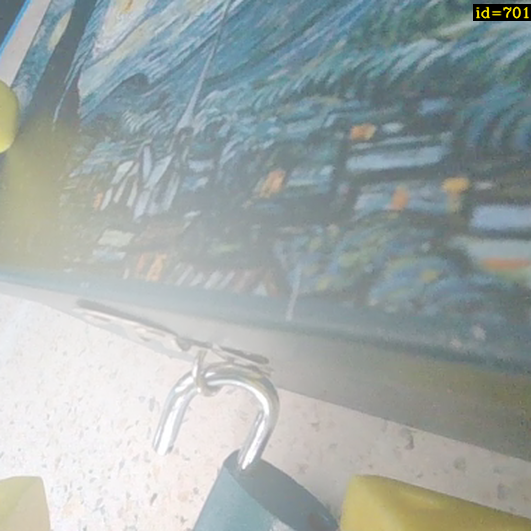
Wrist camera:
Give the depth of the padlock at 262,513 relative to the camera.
It's 11 cm away.
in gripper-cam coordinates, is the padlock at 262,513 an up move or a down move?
Nudge it down.
